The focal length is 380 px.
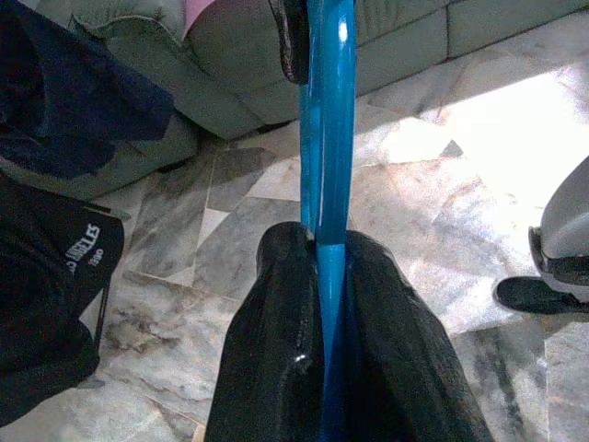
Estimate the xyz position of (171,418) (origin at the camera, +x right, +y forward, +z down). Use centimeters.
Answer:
(-29.3, 86.9, 46.1)

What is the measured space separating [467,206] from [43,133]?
0.864 m

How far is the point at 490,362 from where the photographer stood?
2.187 feet

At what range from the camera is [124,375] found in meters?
0.974

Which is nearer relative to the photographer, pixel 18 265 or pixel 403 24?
pixel 18 265

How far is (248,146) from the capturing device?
113.5 centimetres

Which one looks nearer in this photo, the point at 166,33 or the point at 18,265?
the point at 18,265

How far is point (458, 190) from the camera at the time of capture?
828 mm

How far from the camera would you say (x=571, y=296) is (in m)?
0.618

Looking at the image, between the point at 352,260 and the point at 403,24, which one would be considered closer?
the point at 352,260

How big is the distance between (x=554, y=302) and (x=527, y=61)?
59.8cm

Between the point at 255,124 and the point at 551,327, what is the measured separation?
0.842 m

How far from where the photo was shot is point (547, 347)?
0.643m

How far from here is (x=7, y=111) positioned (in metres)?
0.656

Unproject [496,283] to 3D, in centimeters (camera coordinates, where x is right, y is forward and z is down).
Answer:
(38.5, 71.7, 11.9)

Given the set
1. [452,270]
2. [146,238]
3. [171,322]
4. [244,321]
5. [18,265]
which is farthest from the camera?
[146,238]

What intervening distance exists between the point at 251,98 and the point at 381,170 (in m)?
0.374

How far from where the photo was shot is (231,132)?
109.0 centimetres

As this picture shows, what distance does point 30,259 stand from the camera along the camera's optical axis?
0.576 metres

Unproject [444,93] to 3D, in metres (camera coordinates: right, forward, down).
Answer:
(0.377, 0.947, -0.326)

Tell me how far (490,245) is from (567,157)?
0.247 meters

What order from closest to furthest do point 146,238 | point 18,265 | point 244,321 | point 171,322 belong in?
point 244,321, point 18,265, point 171,322, point 146,238

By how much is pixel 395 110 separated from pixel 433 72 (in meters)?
0.146
